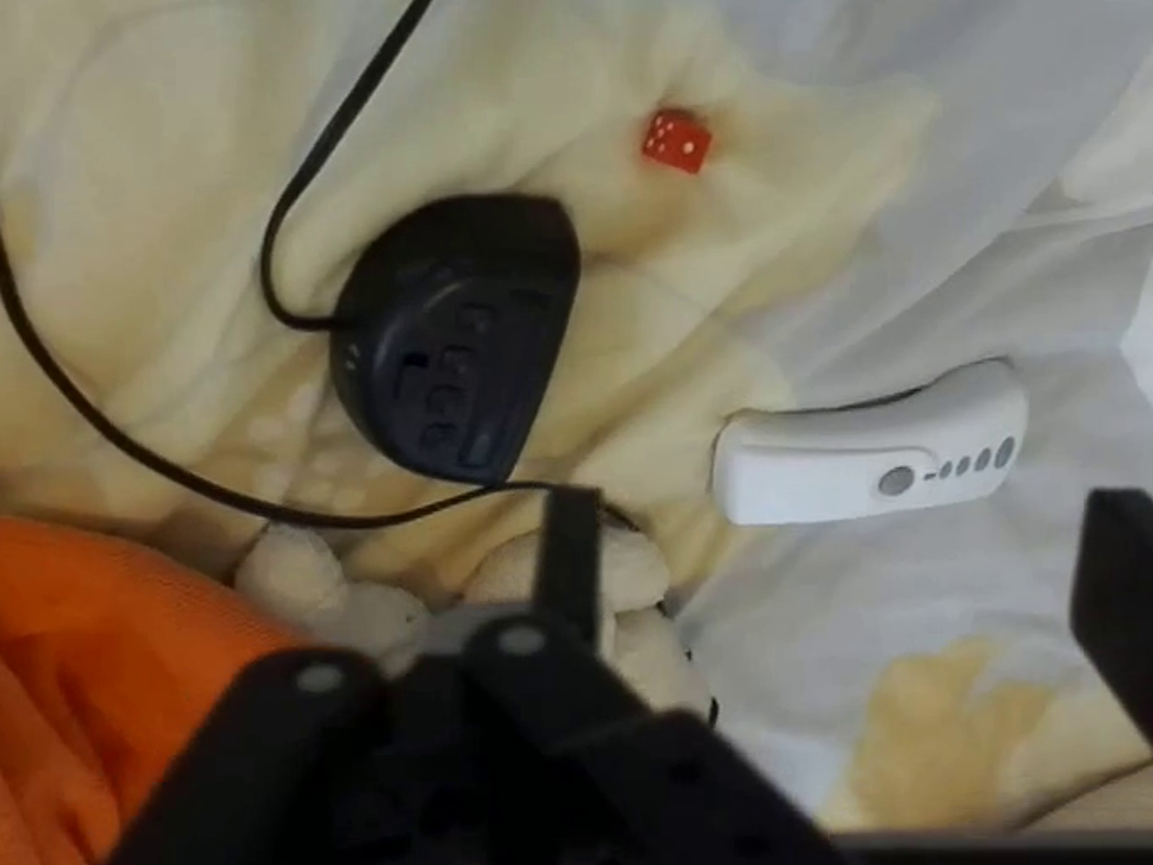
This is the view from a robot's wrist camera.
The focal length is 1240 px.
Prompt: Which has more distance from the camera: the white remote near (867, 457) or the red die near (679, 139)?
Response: the white remote

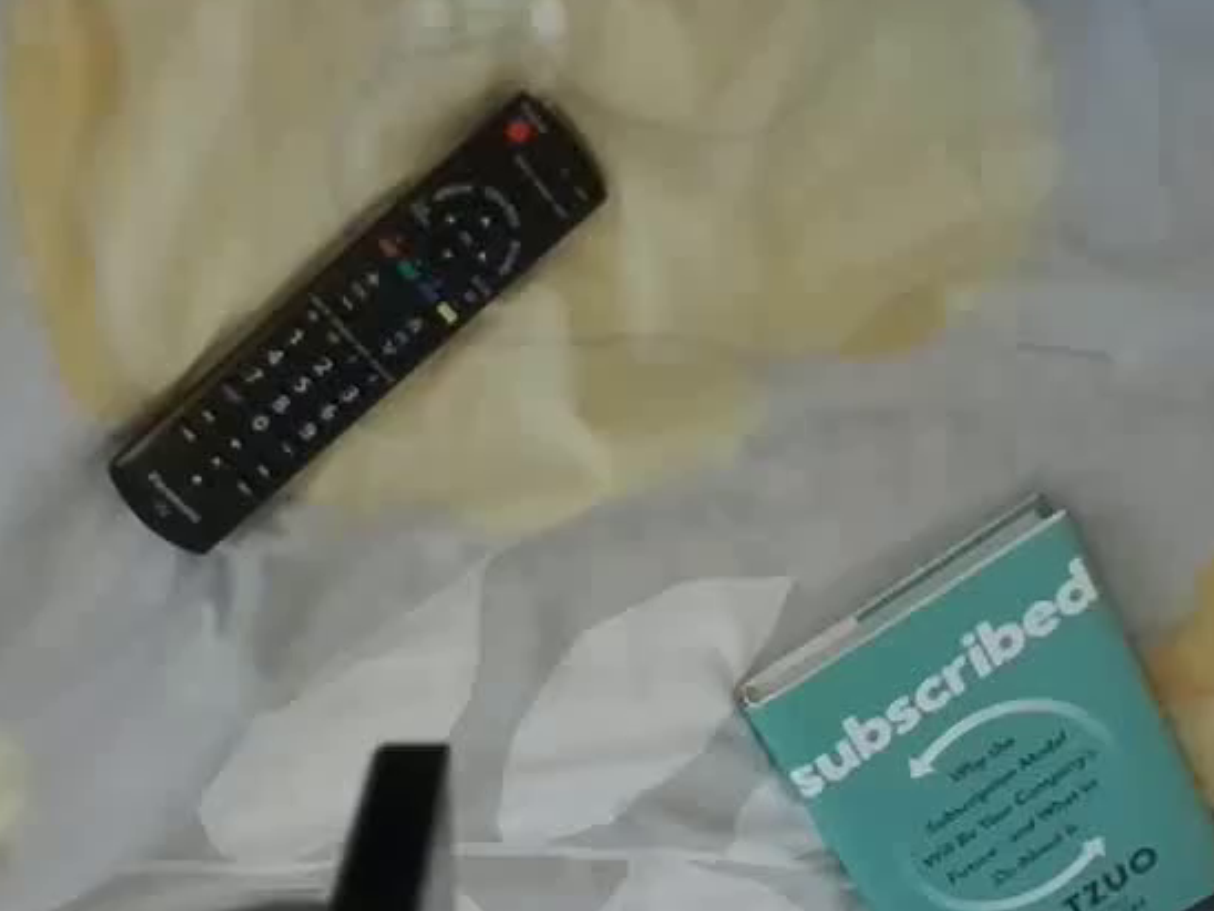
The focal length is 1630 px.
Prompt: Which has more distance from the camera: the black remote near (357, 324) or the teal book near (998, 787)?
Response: the teal book

